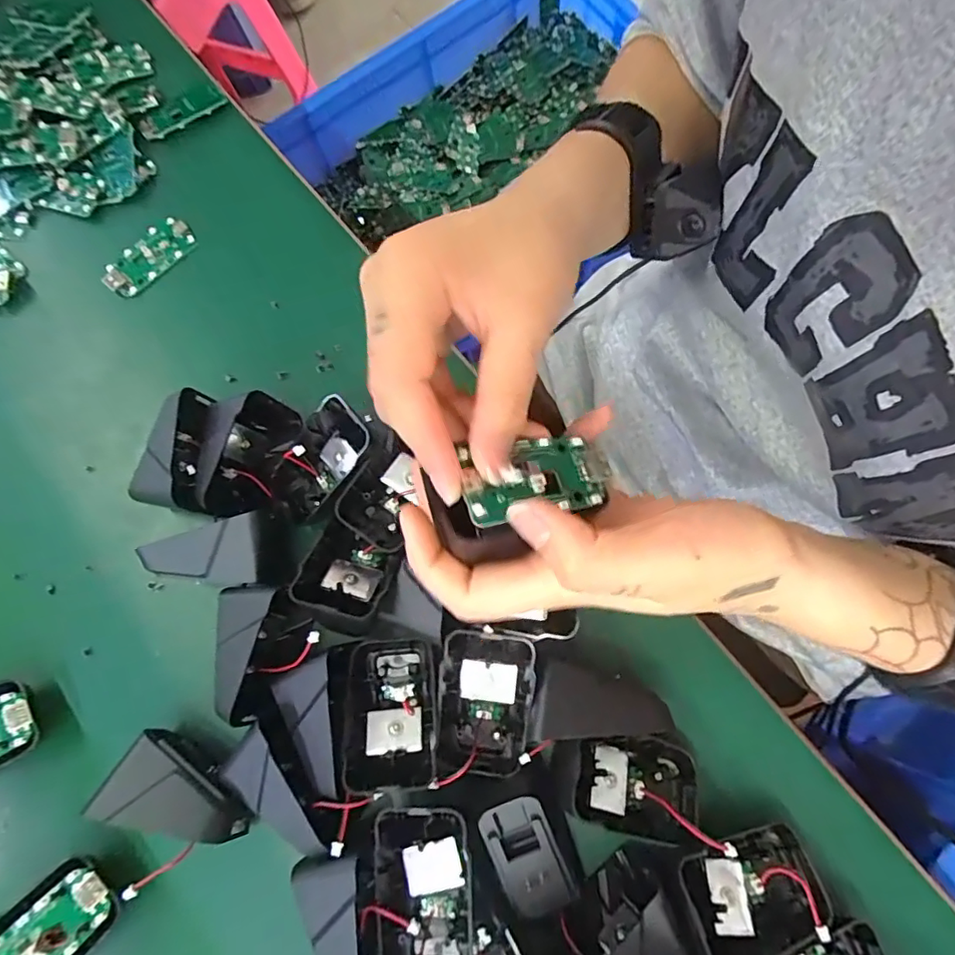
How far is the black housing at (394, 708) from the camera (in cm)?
27.5
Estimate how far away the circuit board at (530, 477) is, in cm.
20.8
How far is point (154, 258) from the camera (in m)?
0.37
